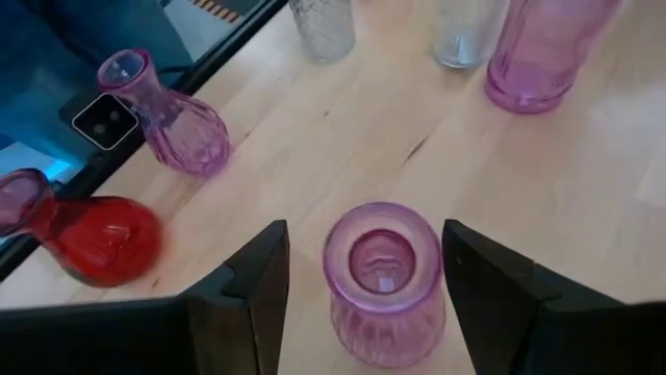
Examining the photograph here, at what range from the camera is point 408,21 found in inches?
13.68

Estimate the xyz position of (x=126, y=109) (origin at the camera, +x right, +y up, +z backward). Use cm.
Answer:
(-19.2, 7.0, -31.4)

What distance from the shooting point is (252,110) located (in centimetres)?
33.0

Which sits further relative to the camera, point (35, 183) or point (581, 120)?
point (581, 120)

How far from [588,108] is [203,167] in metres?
0.315

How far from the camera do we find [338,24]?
0.311 meters

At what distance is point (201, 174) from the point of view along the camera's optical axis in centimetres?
28.9

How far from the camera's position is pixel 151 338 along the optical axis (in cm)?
3.5

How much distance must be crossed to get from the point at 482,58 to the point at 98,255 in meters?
0.348

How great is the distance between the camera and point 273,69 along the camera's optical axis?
35.1cm

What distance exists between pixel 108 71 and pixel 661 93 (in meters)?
0.402

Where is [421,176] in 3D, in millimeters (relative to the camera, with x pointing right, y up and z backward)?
(72, 7, -267)

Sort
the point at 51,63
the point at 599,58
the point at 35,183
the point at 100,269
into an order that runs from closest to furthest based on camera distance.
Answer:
the point at 35,183
the point at 100,269
the point at 599,58
the point at 51,63

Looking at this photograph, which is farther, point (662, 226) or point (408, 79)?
point (408, 79)

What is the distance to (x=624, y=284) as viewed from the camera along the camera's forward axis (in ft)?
0.683

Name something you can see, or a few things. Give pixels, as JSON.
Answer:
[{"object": "squat ribbed pink vase", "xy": [384, 281]}]

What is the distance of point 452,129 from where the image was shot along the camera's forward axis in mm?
281

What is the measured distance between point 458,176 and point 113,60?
254 millimetres
